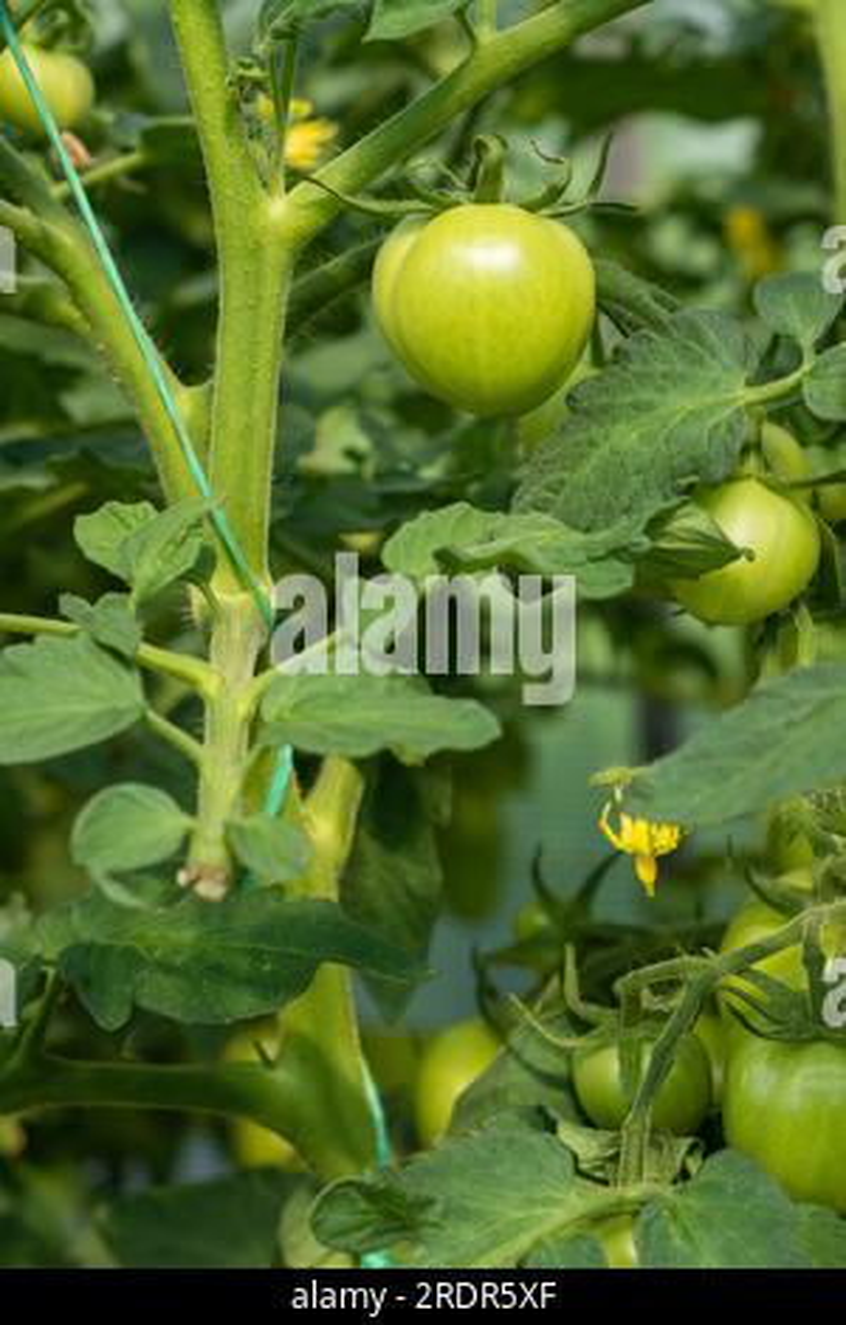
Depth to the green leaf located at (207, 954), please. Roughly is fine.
99 centimetres
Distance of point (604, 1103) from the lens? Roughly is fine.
102 centimetres
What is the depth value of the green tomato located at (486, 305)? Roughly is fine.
97 centimetres
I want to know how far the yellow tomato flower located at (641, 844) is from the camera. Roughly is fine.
101 centimetres
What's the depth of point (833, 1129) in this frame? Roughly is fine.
97 centimetres
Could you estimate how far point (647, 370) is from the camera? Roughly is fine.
100 centimetres
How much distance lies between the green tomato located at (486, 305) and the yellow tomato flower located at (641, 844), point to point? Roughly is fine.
16 centimetres
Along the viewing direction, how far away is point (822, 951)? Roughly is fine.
94 centimetres
